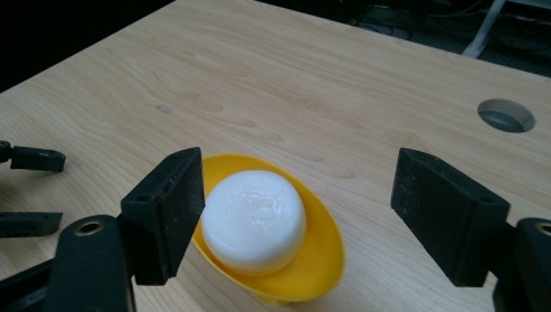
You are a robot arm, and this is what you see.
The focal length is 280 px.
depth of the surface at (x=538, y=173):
24.0 cm.
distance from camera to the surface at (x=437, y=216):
7.8 cm.
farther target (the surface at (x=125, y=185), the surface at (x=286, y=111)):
The surface at (x=286, y=111).
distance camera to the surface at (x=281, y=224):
16.5 cm.
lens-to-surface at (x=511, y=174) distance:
24.1 cm.
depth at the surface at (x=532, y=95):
29.8 cm.
